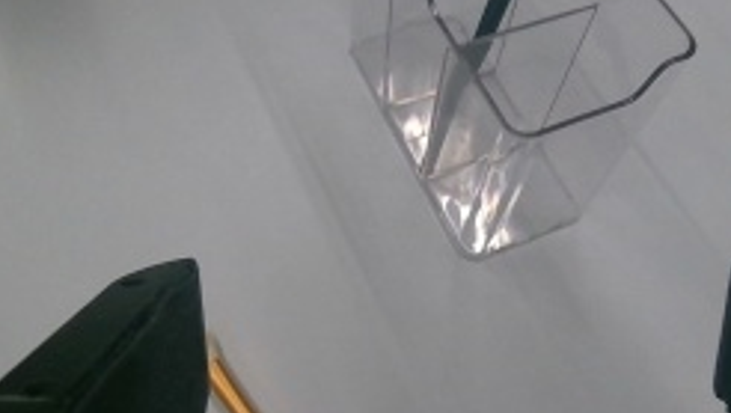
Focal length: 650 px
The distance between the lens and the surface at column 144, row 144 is 28.7 cm.
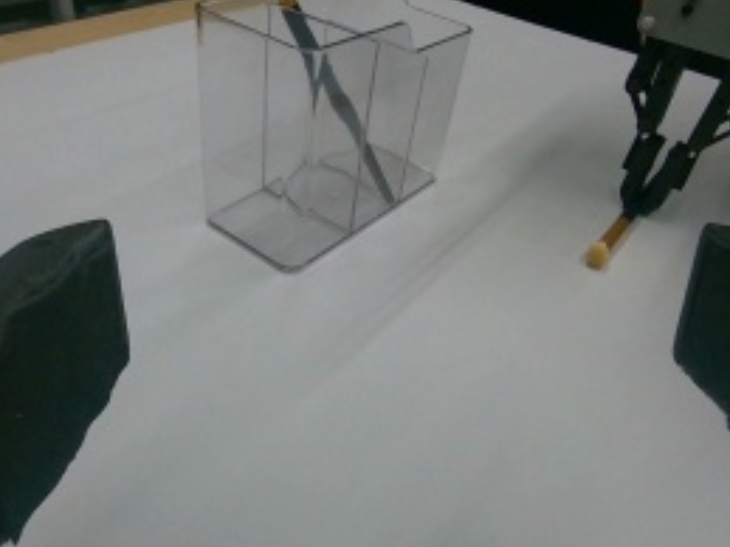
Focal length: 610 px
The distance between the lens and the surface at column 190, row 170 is 33.4 cm.
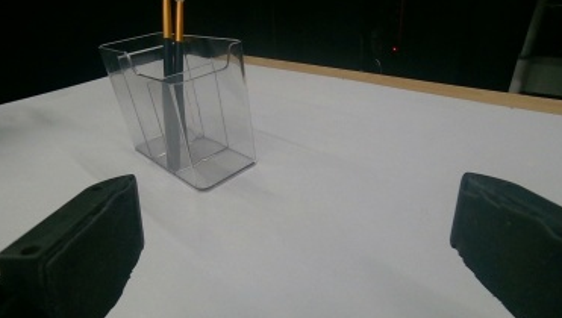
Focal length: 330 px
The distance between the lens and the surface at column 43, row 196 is 26.5 cm.
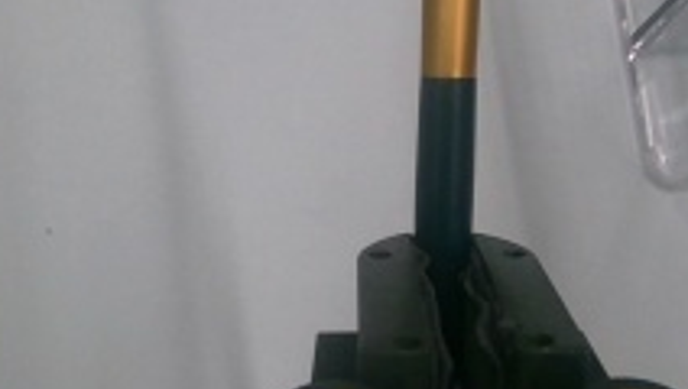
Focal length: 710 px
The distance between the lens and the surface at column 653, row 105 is 20.2 cm.
